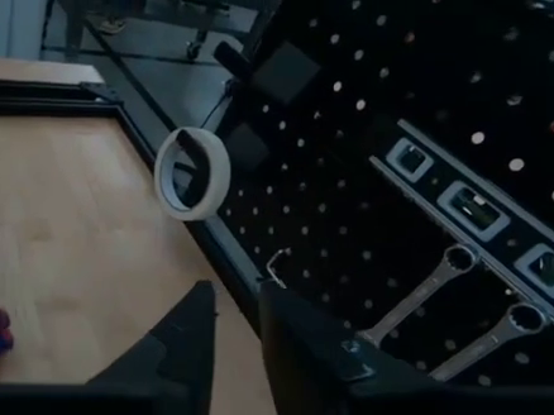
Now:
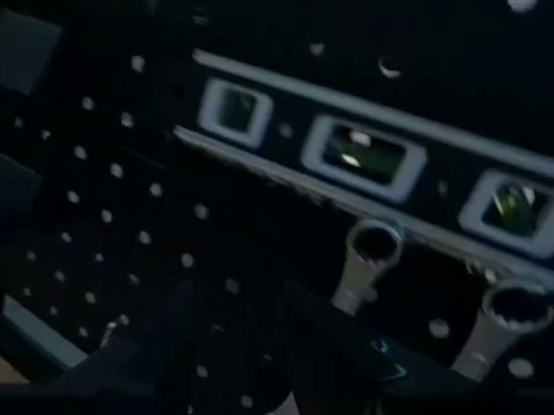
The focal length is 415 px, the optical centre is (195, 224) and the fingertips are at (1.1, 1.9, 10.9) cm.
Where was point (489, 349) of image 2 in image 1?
[502, 336]
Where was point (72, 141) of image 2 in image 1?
[298, 134]
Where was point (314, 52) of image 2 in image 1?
[473, 140]
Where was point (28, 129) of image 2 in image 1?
[269, 115]
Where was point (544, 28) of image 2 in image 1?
out of view
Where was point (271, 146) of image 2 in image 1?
[422, 185]
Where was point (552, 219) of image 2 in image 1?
out of view
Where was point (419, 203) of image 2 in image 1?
[494, 245]
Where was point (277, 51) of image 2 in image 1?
[448, 131]
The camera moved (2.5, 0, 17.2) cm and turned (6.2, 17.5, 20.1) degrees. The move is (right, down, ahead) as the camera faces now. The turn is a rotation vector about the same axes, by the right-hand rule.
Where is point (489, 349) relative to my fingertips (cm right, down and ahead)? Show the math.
Same point in image 1: (502, 336)
Lens distortion: small
Corrected for the turn = (502, 336) rotated by (-6.2, -17.5, -20.1) degrees = (366, 285)
Shift in x = 366 − 489 = -123 px
Pixels from centre = 366 − 195 = 171 px
Depth = (focal length × move right − pixels from centre × move ahead) / shift = (415 × 2.5 − 171 × 17.2) / (-123) = (1037.5 − 2941.2) / (-123) = -1903.7 / (-123) = 15.5 cm
Right of the camera ≈ 11.2 cm
Down from the camera ≈ 4.7 cm
From the fingertips = (right, down, depth) − fingertips = (11.2, 4.7, 15.5) − (1.1, 1.9, 10.9) = (10.1, 2.8, 4.6) cm
Between the fingers? no
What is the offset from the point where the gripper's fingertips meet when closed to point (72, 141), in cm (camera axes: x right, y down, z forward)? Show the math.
Same point in image 1: (298, 134)
Lens distortion: small
Corrected for the turn = (298, 134) rotated by (-6.2, -17.5, -20.1) degrees = (143, 174)
Shift in x = 143 − 72 = 71 px
Pixels from centre = 143 − 195 = -52 px
Depth = (focal length × move right − pixels from centre × move ahead) / shift = (415 × 2.5 − (-52) × 17.2) / 71 = (1037.5 − (-894.4)) / 71 = 1931.9 / 71 = 27.2 cm
Right of the camera = (x − centre x) × depth / focal length = (72 − 195) × 27.2 / 415 = -8.1 cm
Down from the camera = (y − centre y) × depth / focal length = (141 − 224) × 27.2 / 415 = -5.4 cm
From the fingertips = (right, down, depth) − fingertips = (-8.1, -5.4, 27.2) − (1.1, 1.9, 10.9) = (-9.2, -7.3, 16.3) cm
Between the fingers? no
